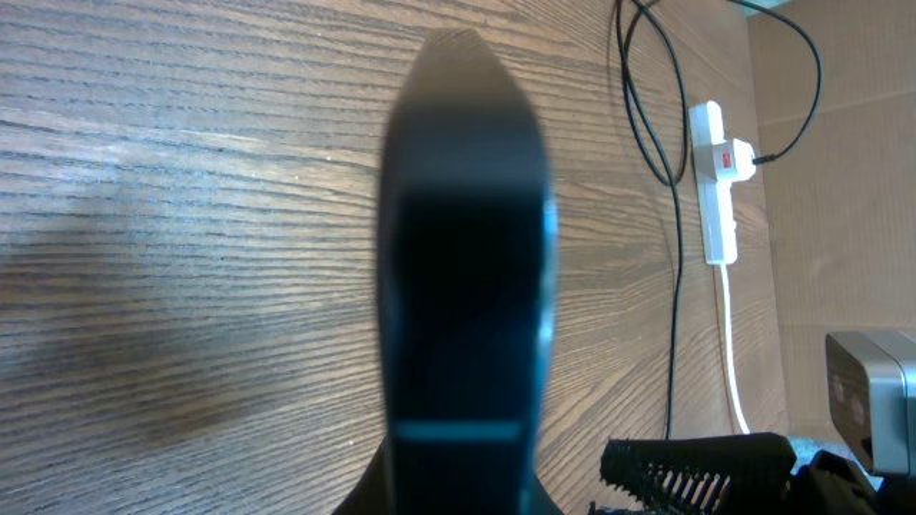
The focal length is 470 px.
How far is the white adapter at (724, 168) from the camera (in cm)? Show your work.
Actual span ≈ 19.9 cm
Edges: (718, 106), (734, 260)
Apparent span = √((734 - 718)² + (260 - 106)²) = 155 px
Depth = focal length × actual span / apparent span = 470 × 19.9 / 155 = 60.3 cm
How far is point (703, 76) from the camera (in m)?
0.642
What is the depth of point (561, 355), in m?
0.340
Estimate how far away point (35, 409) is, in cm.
13.7
